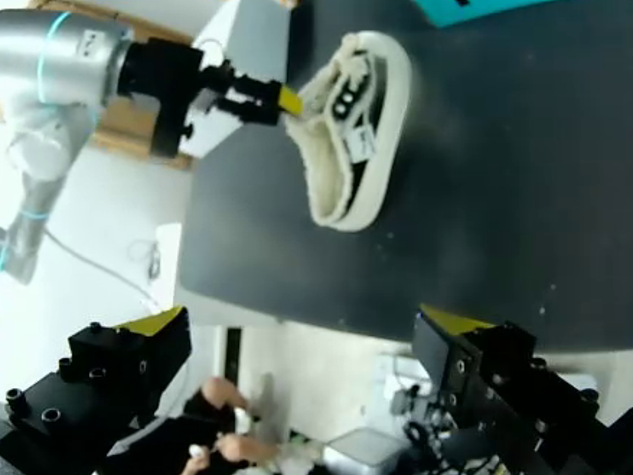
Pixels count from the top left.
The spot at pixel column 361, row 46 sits 31 centimetres from the camera.
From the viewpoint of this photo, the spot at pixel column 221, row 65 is 25 centimetres away.
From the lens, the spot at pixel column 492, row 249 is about 24 centimetres away.
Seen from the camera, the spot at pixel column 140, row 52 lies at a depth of 21 centimetres.
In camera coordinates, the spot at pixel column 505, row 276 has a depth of 23 centimetres.
